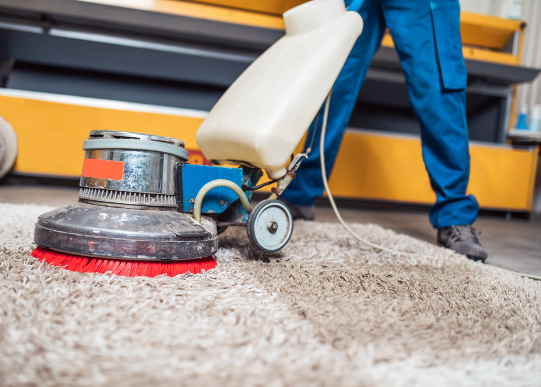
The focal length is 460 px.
the red brush bristle @ x=123, y=264 real-world length (metres):
0.41
required jaw opening for the black cable @ x=256, y=187 (metres):
0.01
the black work shoe @ x=462, y=241 breadth (metres):
0.11
